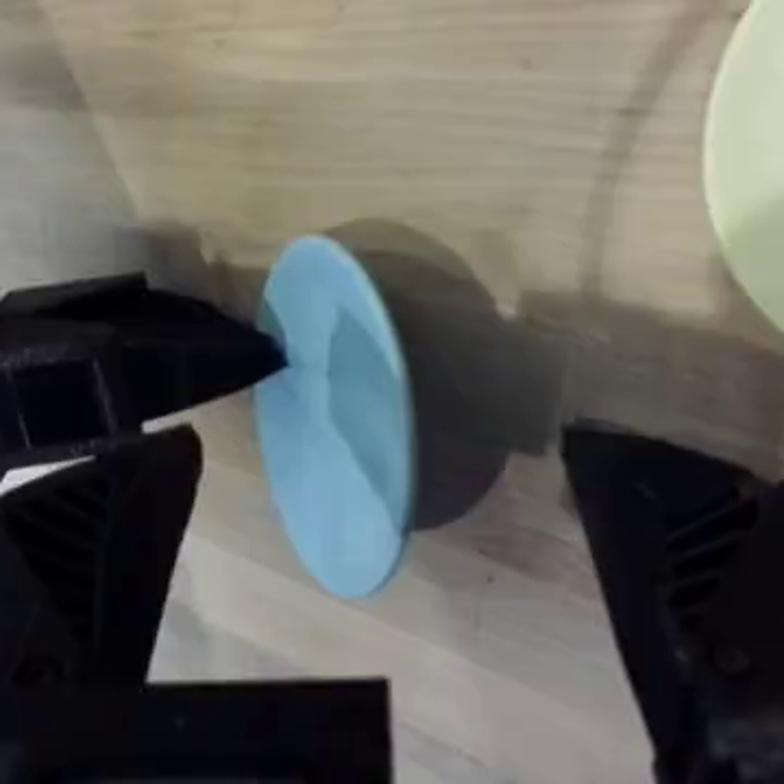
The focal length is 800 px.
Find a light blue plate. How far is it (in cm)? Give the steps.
Location: (334, 406)
Opposite edges: (312, 239), (357, 596)
Apparent size = √((357 - 312)² + (596 - 239)²) = 360 px
Real size ≈ 11.0 cm
Distance from the camera = focal length × real size / apparent size = 800 × 11.0 / 360 = 24.4 cm
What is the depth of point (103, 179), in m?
0.320
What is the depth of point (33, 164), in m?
0.341
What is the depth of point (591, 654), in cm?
26.1
